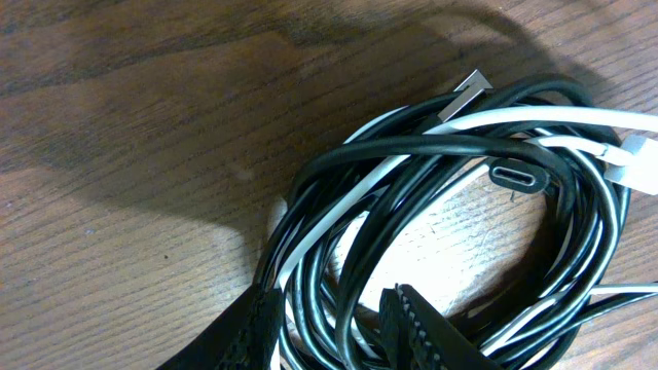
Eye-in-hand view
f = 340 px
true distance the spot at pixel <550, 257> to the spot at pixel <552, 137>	7.0 centimetres
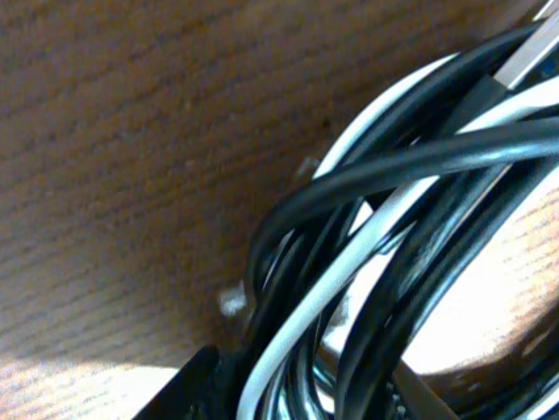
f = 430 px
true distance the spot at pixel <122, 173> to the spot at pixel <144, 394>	5.5 centimetres
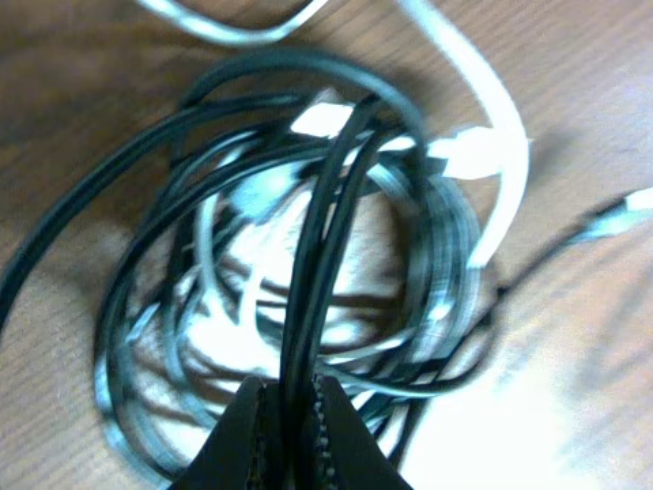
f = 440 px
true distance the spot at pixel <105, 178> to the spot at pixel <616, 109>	20.1 centimetres
